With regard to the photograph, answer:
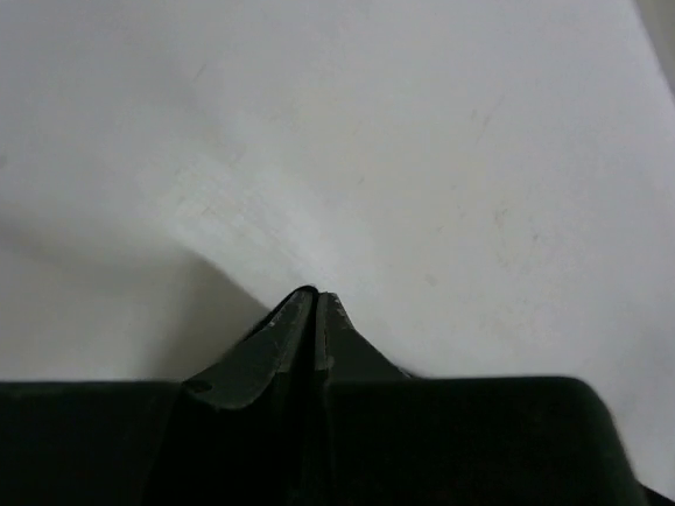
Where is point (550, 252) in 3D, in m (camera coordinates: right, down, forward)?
(0.152, 0.000, 0.325)

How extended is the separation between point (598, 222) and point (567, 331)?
0.09 m

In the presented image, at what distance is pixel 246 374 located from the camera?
0.08 metres

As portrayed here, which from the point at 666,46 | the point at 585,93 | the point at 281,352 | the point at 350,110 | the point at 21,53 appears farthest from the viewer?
the point at 666,46

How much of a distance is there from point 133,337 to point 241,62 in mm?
120

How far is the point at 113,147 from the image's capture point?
165mm

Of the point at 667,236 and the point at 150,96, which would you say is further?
the point at 667,236

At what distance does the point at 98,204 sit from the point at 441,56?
18.7cm

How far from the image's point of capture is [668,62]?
382mm

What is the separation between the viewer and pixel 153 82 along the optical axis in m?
0.17

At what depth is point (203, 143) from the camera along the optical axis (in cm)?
18.3

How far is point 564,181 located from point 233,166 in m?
0.24

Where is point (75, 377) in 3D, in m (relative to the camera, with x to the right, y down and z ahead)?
(-0.099, 0.047, 0.168)

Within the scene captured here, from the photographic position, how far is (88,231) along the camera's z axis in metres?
0.16

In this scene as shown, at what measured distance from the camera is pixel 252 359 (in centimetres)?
8.9

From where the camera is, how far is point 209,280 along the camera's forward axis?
19.2cm

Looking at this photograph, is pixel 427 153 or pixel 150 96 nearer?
pixel 150 96

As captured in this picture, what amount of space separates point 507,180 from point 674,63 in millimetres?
236

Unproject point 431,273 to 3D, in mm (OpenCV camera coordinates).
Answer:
(54, 12, 263)

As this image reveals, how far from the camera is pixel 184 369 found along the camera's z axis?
191 millimetres

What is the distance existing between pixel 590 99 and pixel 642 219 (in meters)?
0.13

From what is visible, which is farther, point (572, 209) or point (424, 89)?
point (572, 209)

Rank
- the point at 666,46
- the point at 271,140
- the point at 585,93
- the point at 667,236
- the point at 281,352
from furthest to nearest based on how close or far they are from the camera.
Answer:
1. the point at 667,236
2. the point at 666,46
3. the point at 585,93
4. the point at 271,140
5. the point at 281,352
